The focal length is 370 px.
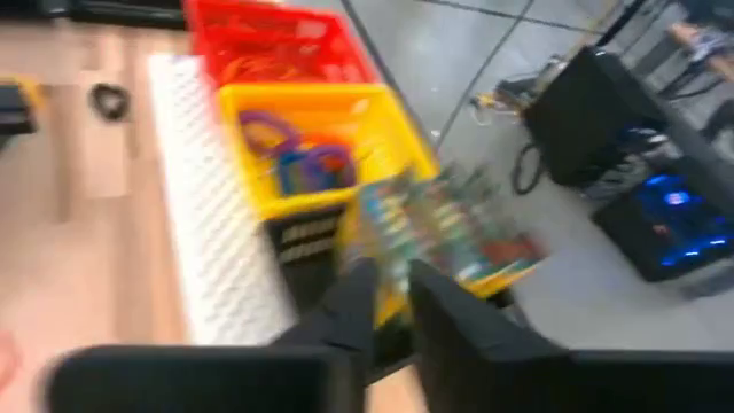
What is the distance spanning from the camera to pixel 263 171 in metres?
0.316

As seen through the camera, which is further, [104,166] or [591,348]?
[591,348]

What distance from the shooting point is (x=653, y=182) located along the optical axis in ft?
6.425

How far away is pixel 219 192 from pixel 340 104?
0.130 meters

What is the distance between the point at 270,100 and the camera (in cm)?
30.0

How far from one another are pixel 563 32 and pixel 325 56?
167.37 inches

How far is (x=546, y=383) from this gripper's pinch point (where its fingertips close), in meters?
0.070

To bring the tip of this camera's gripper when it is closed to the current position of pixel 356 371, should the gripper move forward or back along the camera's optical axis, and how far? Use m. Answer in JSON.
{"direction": "back", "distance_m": 0.052}

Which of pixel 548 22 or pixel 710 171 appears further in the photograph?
pixel 548 22

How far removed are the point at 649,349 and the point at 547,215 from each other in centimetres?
77.1

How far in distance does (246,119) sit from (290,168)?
0.050m

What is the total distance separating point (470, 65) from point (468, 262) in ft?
9.326

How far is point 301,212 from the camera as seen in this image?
0.245m

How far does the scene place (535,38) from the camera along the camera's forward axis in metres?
3.416

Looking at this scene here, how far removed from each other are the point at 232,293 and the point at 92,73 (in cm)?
42.4

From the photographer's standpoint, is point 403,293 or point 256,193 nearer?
point 403,293

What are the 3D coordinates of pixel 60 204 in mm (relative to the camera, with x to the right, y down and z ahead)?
(-313, -5, 379)

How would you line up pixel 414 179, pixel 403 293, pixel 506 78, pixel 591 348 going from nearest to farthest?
1. pixel 403 293
2. pixel 414 179
3. pixel 591 348
4. pixel 506 78

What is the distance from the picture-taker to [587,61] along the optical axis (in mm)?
2085

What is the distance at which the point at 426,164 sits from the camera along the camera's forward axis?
0.312 meters

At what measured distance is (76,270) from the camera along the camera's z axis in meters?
0.351

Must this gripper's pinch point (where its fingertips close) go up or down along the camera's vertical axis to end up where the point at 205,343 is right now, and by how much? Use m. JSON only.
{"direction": "down", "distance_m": 0.065}

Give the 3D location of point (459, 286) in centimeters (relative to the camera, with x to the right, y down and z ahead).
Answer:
(2.2, 1.7, 8.4)

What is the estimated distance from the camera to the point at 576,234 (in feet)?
6.611

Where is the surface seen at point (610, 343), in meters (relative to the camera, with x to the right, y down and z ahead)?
(1.114, 0.604, 1.658)

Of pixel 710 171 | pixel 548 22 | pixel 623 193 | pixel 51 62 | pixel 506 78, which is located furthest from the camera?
pixel 548 22

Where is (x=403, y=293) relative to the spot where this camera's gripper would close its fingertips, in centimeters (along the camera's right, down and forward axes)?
(1.0, 2.4, 8.2)
